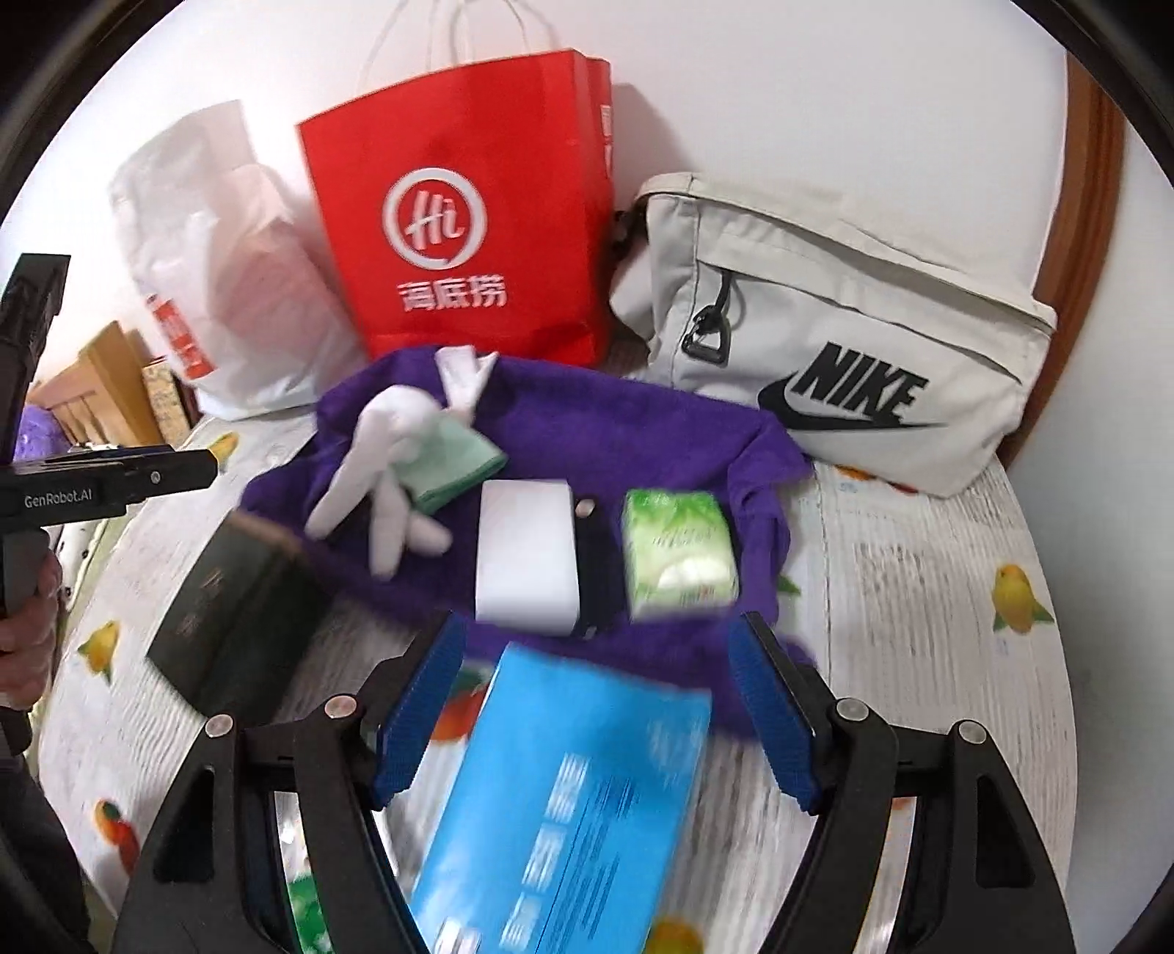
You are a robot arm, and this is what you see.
Suppose the book at <235, 610> is dragged straight away from the tissue pack at <679, 562>. Which way does it move in the camera's view, right or left?
left
If the glove at <382, 470> and the tissue pack at <679, 562> are sorted by x with reverse=False, which ends up last, the tissue pack at <679, 562> or the glove at <382, 470>?
the tissue pack
Going by the picture, should the book at <235, 610> be shifted right or left to make it less off-centre?
right
